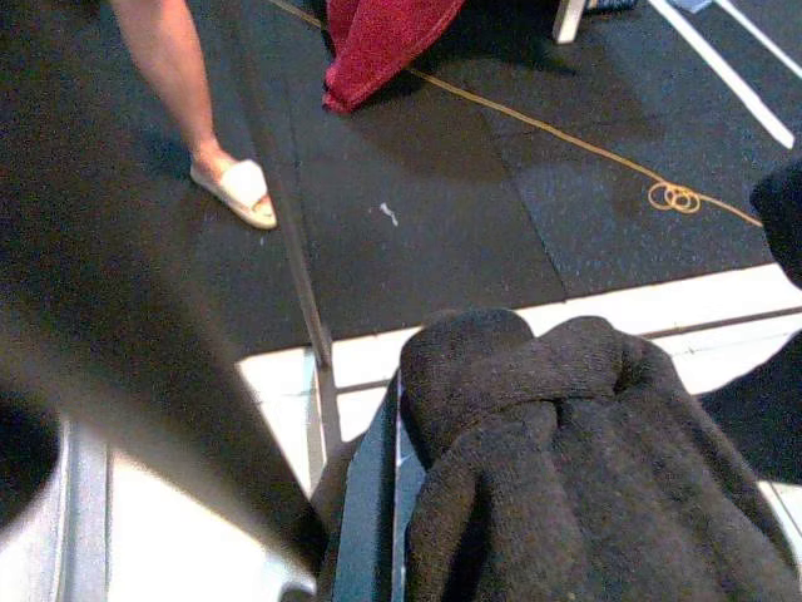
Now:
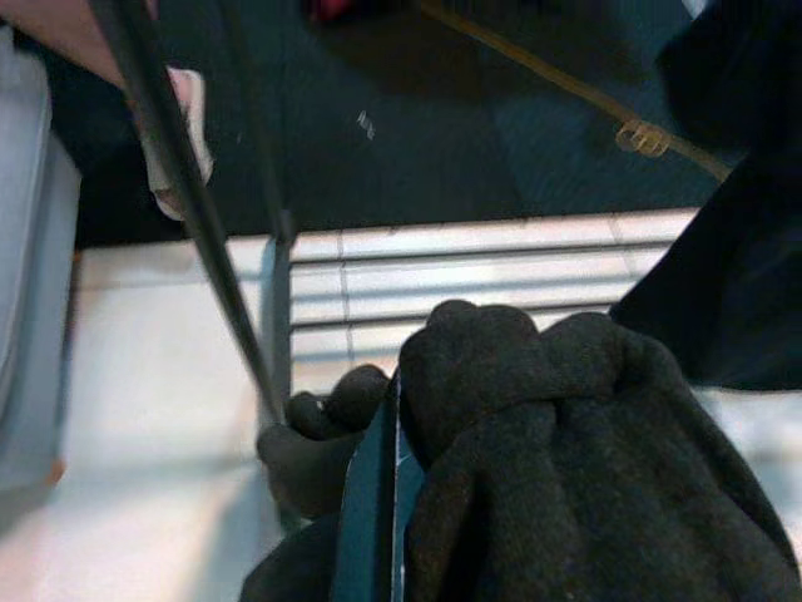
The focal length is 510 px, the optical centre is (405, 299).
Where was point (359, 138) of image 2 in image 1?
[383, 228]
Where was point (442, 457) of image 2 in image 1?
on the gripper
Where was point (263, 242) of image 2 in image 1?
[300, 355]
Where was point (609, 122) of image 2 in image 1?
[638, 180]
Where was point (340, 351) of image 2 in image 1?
hidden
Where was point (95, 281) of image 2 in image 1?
hidden
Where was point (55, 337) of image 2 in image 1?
[102, 516]
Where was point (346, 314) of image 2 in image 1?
hidden
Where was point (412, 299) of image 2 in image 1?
hidden
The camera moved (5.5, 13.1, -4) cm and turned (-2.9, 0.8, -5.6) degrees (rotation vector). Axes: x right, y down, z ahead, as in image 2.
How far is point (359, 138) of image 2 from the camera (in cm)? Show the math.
Same point in image 1: (383, 228)
Lens distortion: small
With the camera's turn undone = (383, 228) rotated by (2.9, -0.8, 5.6) degrees = (384, 199)
Parallax in y = 199 − 138 = 61 px
Pixels from centre = 199 − 299 = -100 px
Depth = (focal length × move down − pixels from centre × move ahead) ÷ parallax = (510 × 13.1 − (-100) × (-4)) ÷ 61 = (6681 − 400) ÷ 61 = 6281 ÷ 61 = 103.0 cm
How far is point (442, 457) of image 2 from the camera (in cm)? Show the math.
Same point in image 1: it moves with the camera, so can't triangulate
Estimated depth ≈ 6.7 cm
